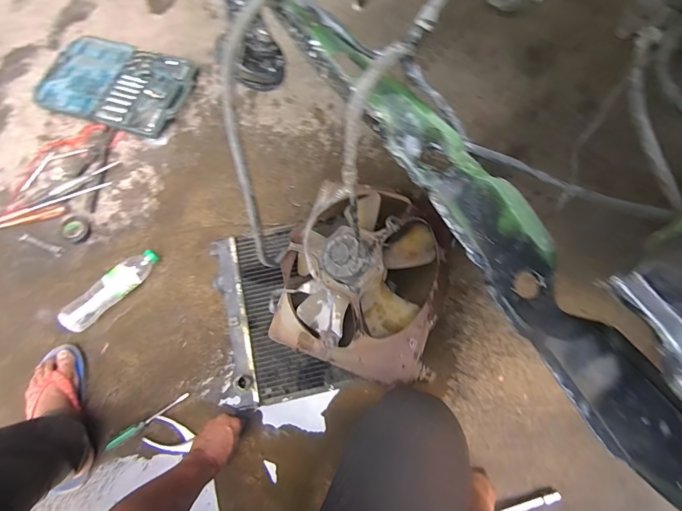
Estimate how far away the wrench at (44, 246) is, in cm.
89.3
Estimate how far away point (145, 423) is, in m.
0.748
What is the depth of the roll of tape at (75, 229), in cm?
88.2
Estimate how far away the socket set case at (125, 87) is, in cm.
98.8
